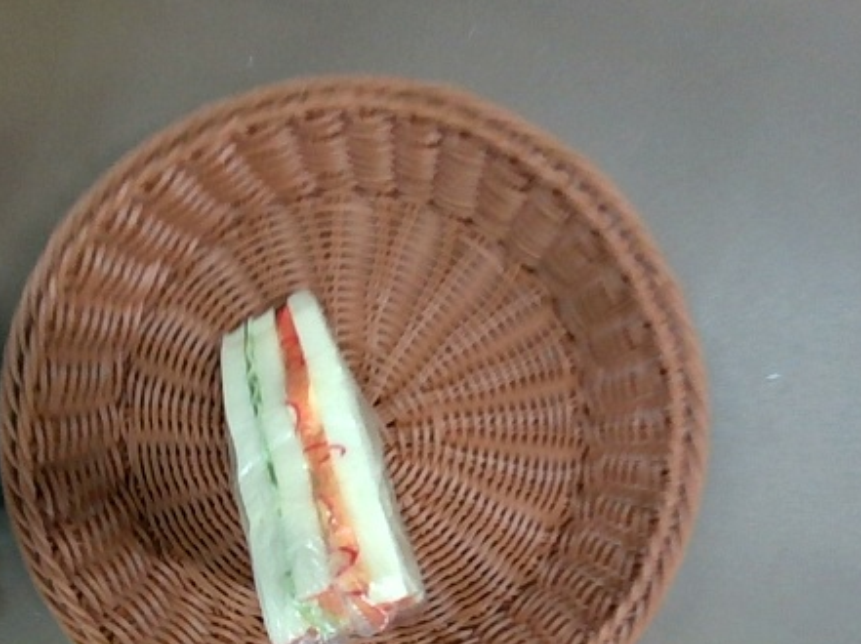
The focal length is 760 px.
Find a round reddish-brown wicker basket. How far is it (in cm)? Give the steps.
Location: (526, 344)
Edges: (61, 620), (642, 233)
Size in the image = √((642 − 61)² + (620 − 233)²) = 698 px
Actual size ≈ 29.1 cm
Distance = focal length × actual size / size in the image = 760 × 29.1 / 698 = 31.7 cm
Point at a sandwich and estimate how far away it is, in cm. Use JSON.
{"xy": [313, 490], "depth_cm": 27.0}
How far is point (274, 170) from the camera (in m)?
0.325
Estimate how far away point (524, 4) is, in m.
0.343
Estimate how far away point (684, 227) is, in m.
0.353
